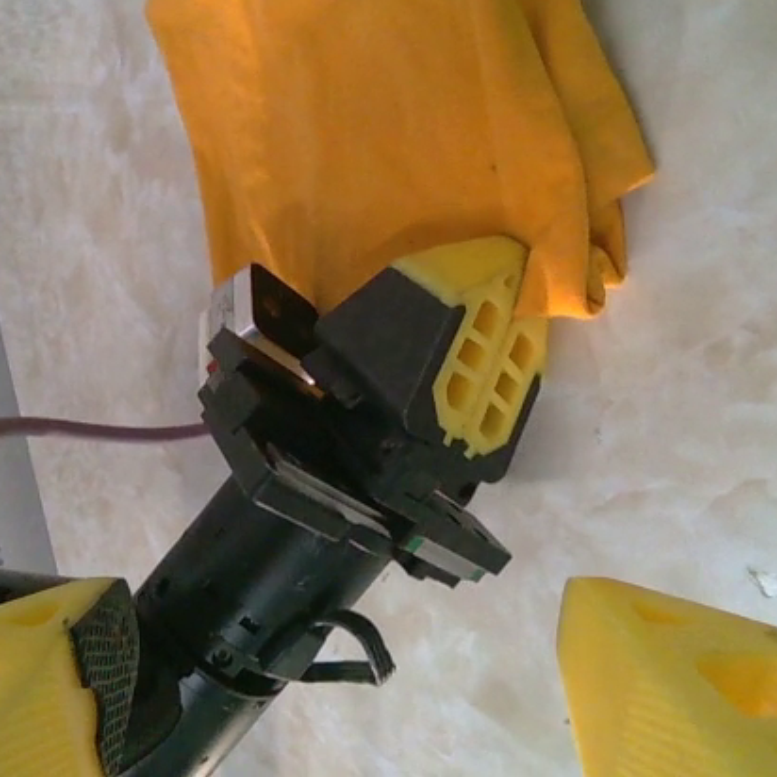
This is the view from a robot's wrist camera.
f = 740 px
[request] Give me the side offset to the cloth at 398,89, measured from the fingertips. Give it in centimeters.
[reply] 2.0 centimeters right
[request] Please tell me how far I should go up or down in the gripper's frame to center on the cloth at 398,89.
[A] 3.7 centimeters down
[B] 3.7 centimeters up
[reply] B
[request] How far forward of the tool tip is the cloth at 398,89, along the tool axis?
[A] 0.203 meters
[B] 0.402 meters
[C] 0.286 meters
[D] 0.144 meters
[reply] A
